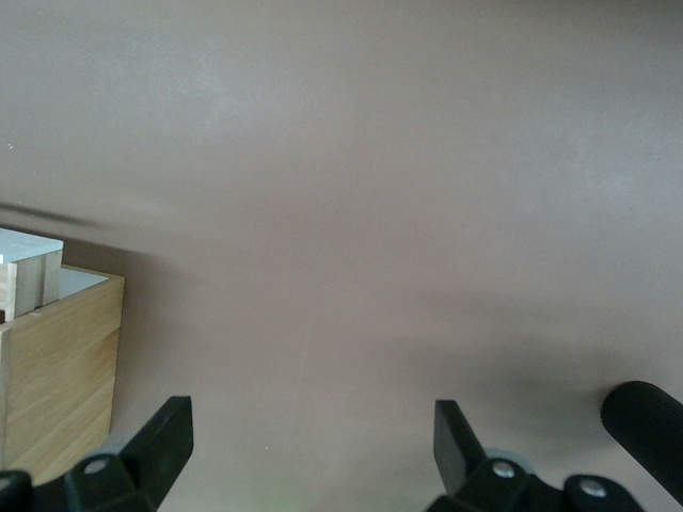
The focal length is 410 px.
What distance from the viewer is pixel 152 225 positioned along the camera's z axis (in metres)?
0.55

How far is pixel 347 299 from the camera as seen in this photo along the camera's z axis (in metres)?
0.57

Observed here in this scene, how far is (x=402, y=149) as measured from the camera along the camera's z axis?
527 mm

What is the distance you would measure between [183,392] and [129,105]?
40.3 cm

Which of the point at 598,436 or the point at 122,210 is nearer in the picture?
the point at 122,210

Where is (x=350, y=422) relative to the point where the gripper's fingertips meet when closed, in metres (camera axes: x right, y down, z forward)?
(0.020, 0.184, 0.444)

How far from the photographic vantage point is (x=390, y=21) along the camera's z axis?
497mm

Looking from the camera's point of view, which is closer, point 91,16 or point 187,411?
point 187,411

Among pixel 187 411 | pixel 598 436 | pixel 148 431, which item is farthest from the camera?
pixel 598 436

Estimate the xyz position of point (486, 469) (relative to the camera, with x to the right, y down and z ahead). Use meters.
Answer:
(0.036, 0.055, 0.105)

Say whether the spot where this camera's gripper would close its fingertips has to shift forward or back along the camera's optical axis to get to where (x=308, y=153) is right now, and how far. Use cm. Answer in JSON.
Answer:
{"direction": "forward", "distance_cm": 36.7}

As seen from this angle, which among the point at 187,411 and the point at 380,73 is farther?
the point at 380,73

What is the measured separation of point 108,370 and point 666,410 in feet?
2.42

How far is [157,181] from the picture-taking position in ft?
1.78

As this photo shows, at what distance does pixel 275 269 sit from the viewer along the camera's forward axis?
0.56m

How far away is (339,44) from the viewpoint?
0.50m

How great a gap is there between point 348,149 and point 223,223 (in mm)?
192

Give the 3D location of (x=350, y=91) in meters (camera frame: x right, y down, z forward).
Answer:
(0.008, -0.208, 0.514)

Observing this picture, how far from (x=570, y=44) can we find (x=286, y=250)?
436 mm

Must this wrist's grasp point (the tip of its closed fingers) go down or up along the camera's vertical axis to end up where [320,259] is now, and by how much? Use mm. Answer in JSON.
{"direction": "up", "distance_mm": 57}

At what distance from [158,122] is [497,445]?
2.152 feet

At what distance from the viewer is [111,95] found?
521 millimetres

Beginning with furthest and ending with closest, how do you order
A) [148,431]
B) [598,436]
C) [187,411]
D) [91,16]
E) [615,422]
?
[598,436] → [615,422] → [91,16] → [187,411] → [148,431]

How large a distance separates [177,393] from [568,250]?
1.924 ft

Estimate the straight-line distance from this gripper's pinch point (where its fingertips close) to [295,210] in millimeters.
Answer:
405

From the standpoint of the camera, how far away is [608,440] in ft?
1.98

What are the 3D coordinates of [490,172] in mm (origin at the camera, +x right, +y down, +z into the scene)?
(188, -110, 531)
